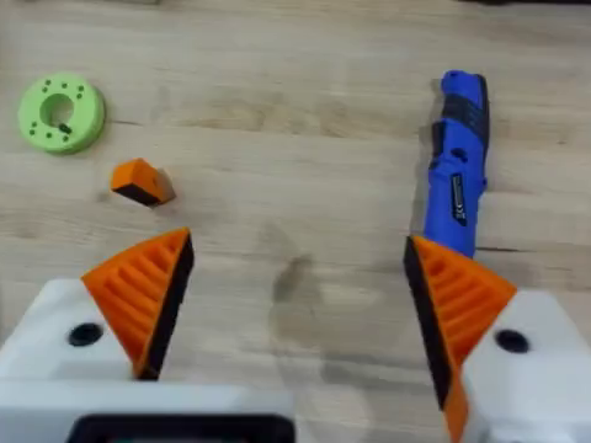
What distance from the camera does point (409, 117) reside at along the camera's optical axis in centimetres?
47.3

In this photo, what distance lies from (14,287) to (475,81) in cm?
51.5

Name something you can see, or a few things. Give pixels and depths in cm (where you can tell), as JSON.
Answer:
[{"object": "blue screwdriver", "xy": [459, 161], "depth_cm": 42.3}, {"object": "flat green ring disc", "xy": [60, 113]}]

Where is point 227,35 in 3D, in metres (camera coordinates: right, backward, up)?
(-0.076, -0.498, 0.209)

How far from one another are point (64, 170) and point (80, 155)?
24mm

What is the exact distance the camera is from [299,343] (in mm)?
446

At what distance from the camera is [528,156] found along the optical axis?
18.13 inches

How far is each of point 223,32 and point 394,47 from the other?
0.621 feet

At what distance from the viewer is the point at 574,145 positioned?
460 millimetres

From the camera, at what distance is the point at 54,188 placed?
1.582ft

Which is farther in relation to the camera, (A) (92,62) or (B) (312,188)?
(A) (92,62)

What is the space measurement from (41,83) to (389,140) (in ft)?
1.245

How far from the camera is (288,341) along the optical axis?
0.447m

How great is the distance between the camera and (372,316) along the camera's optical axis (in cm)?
44.6

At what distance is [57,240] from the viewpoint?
18.65 inches

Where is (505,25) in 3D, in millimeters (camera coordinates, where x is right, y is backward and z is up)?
(224, -482, 210)

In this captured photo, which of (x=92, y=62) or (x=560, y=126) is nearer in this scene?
(x=560, y=126)
